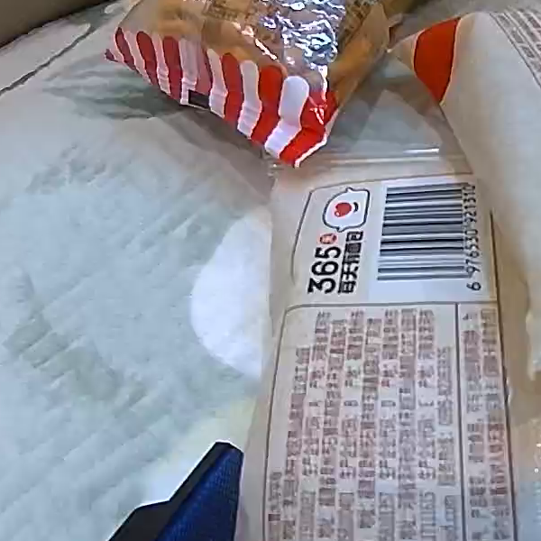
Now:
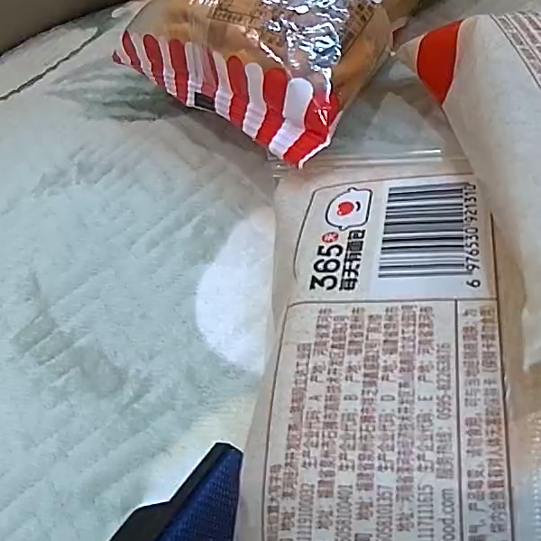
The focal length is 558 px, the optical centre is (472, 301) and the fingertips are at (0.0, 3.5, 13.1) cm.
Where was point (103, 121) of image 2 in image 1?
[96, 118]
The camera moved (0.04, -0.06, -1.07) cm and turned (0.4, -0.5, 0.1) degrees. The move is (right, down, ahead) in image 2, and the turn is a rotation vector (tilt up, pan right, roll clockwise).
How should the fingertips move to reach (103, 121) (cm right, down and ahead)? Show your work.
Same point in image 1: (96, 118)
Lens distortion: too large to triangulate
Depth ≈ 17.5 cm
Right of the camera ≈ -14.5 cm
Down from the camera ≈ -7.1 cm
Offset = (right, down, depth) − fingertips = (-14.5, -7.1, 17.5) − (0.0, 3.5, 13.1) = (-14.5, -10.6, 4.4) cm
Would closing now pinch that exact spot? no
